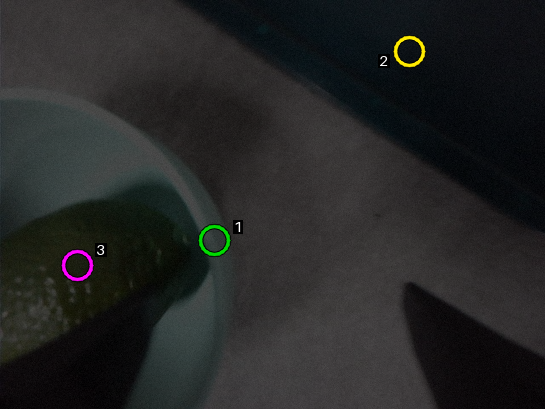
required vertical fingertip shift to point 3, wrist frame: 0.7 inches up
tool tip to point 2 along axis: 1.7 inches
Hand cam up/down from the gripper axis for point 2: up
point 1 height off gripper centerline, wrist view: 1.0 inches up
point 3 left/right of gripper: left
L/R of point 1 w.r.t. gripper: left
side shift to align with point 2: 1.8 inches to the right
